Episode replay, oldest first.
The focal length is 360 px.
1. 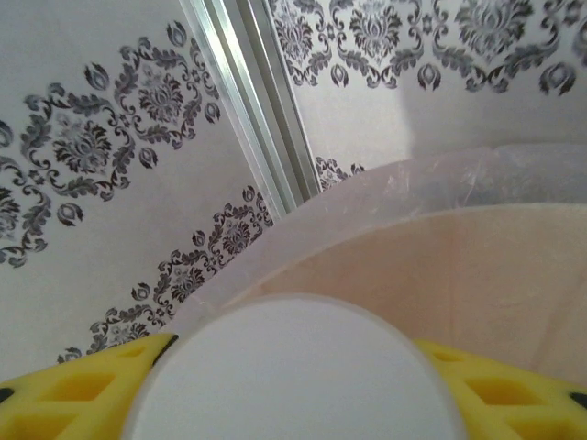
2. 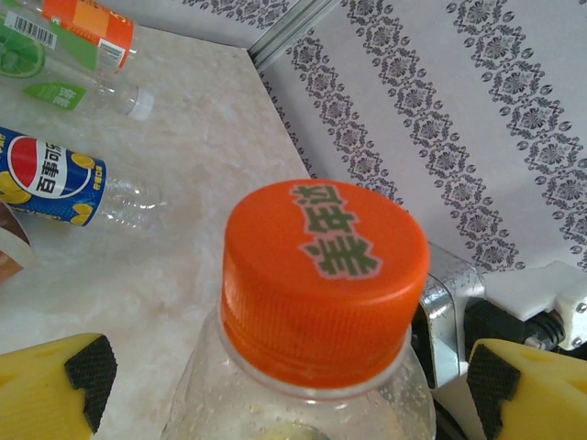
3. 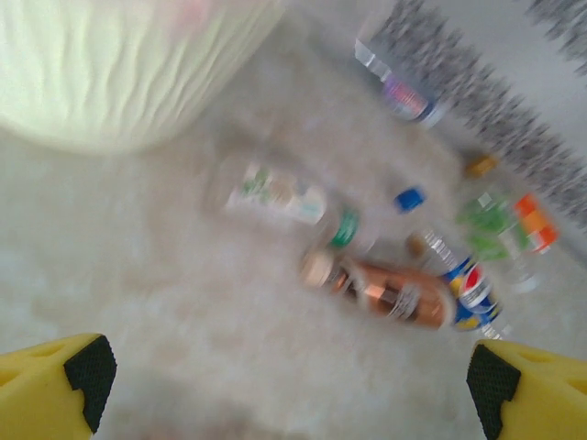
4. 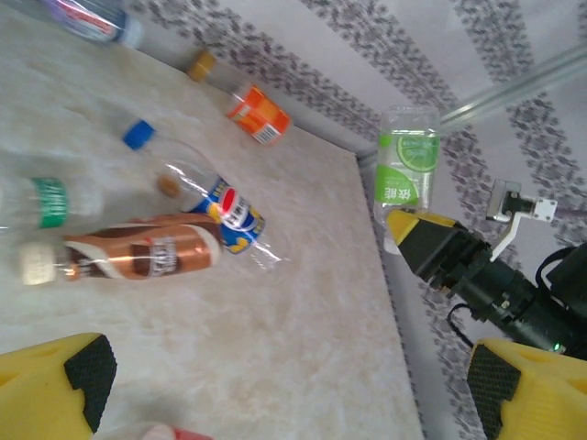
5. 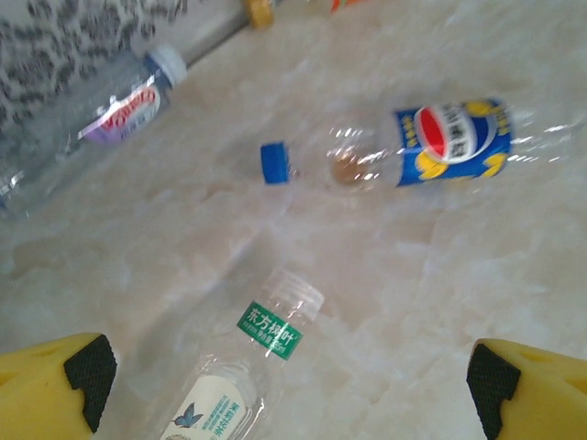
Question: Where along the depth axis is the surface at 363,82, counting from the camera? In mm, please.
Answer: Around 326 mm.

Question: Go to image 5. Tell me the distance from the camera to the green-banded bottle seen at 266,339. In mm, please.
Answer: Around 215 mm.

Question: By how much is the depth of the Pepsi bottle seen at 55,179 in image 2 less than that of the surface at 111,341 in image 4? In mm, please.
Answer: 55 mm.

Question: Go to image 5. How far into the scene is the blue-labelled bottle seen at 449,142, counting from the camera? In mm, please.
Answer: Around 242 mm.

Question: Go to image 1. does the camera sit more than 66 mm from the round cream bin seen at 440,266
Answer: Yes.

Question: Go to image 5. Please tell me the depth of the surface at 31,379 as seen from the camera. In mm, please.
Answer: Around 67 mm.

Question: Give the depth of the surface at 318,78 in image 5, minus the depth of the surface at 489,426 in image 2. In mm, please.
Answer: 243 mm.

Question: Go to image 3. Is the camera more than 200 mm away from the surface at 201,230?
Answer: Yes.

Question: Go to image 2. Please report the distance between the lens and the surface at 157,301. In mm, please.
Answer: Around 344 mm.

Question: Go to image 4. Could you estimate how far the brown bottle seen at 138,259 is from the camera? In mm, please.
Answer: Around 305 mm.

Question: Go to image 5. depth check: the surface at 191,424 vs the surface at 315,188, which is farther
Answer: The surface at 315,188.

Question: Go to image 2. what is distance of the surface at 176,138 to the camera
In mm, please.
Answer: Around 446 mm.

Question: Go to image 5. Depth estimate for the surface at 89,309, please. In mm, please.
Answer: Around 270 mm.

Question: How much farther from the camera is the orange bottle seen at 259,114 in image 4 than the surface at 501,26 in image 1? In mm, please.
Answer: 344 mm.

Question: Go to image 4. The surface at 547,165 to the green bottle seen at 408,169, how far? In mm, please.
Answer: Around 468 mm.

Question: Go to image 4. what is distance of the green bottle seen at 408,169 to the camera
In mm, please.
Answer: Around 359 mm.

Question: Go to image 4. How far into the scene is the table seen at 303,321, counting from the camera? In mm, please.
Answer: Around 517 mm.

